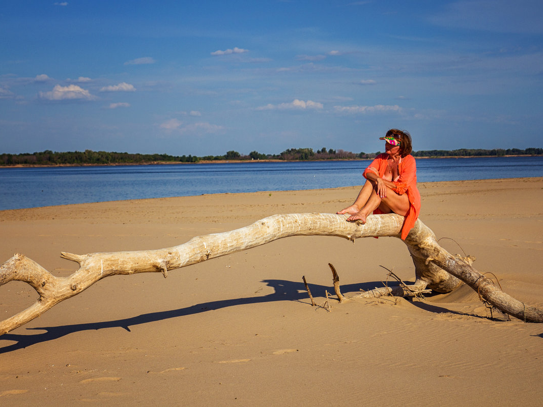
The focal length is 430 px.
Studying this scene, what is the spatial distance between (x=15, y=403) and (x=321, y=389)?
246 centimetres

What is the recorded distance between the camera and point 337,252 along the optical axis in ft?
34.7

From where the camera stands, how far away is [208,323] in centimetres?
565

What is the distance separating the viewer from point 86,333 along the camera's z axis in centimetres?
547

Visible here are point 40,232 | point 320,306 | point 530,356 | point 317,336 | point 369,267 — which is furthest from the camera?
point 40,232

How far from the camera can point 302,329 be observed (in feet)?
17.2

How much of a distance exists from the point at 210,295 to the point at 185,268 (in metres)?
2.26

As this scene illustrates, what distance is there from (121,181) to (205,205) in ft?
113

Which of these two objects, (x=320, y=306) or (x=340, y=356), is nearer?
(x=340, y=356)

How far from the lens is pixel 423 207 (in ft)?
62.7

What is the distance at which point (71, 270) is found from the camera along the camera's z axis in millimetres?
8923

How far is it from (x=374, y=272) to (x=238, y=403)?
577 cm

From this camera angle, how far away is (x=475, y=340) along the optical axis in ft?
15.3

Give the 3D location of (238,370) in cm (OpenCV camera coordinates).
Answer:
(-31, 158, 406)

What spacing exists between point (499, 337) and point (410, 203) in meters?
1.95

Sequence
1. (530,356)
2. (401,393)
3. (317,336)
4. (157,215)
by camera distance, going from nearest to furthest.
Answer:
(401,393), (530,356), (317,336), (157,215)

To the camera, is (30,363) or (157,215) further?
(157,215)

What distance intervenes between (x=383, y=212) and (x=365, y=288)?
2089mm

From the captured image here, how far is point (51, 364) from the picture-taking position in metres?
4.40

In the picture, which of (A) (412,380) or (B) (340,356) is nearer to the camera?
(A) (412,380)

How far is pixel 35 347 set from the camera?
16.3 ft

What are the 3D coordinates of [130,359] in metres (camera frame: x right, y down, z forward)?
(-1.44, 1.61, 4.45)

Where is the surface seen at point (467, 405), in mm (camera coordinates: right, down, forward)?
(1488, 1533, 3221)
